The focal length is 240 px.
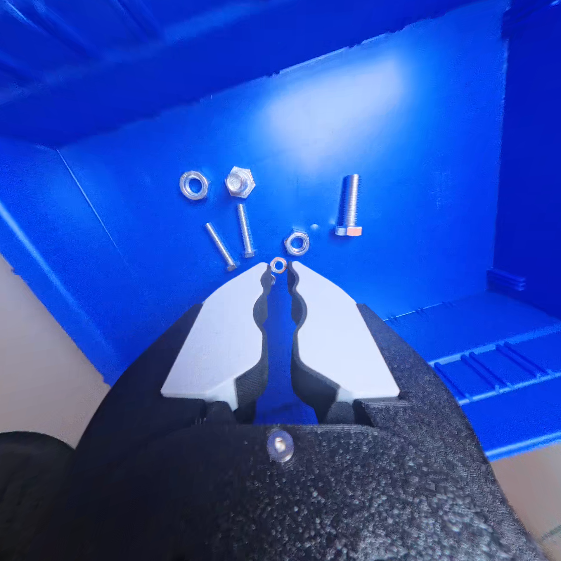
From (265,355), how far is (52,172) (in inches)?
6.06

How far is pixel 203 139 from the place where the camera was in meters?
0.14

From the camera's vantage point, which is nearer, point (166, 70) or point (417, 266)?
point (166, 70)

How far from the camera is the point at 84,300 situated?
126 mm

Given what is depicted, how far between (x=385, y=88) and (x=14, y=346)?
1.038 feet

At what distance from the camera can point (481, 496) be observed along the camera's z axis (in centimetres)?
4.6

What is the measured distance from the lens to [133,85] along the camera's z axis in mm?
103

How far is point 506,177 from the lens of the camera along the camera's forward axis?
0.515 ft

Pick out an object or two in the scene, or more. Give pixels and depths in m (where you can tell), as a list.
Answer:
- tiny ring [273,280]
- large nut [193,184]: 0.146 m
- thick bolt [350,203]: 0.150 m
- blue bin [334,121]: 0.141 m
- medium nut [297,242]: 0.165 m

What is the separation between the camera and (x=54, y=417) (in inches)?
8.41

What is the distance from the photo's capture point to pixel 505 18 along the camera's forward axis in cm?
12.8

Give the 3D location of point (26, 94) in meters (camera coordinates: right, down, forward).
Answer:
(-0.096, -0.070, 0.089)

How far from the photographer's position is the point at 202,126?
13.6 cm

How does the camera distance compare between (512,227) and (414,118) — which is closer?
(414,118)

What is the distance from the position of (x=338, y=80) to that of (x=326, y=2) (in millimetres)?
44

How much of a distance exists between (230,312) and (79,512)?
0.06 m

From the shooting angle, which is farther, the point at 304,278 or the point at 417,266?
the point at 417,266

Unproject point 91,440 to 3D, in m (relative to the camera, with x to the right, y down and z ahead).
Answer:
(-0.043, 0.037, 0.054)
